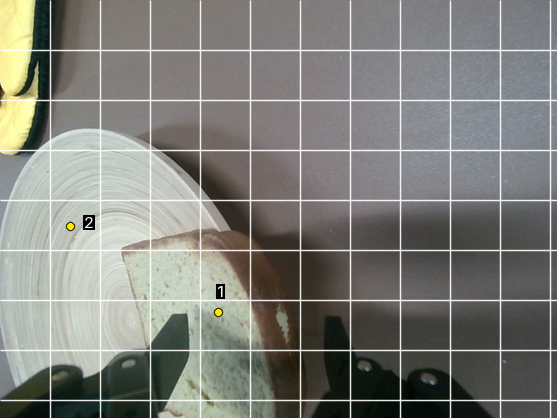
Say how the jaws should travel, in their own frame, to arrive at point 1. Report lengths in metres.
0.018 metres to the left / 0.013 metres up / 0.007 metres back
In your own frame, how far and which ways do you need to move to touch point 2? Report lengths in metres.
0.164 metres to the left / 0.032 metres up / 0.123 metres forward
